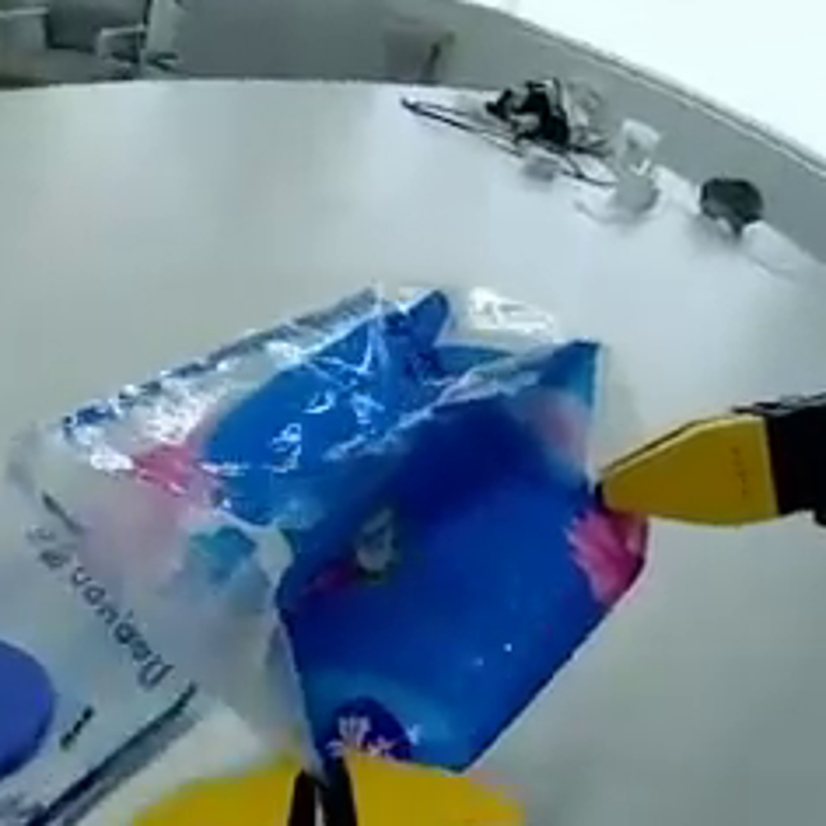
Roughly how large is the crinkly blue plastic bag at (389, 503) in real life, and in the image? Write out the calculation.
Real size ≈ 9.9 cm
Edges: (230, 344), (554, 668)
Size in pixels = √((554 − 230)² + (668 − 344)²) = 458 px
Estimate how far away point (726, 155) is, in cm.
176.7
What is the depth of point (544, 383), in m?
0.178
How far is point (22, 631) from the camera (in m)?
0.256
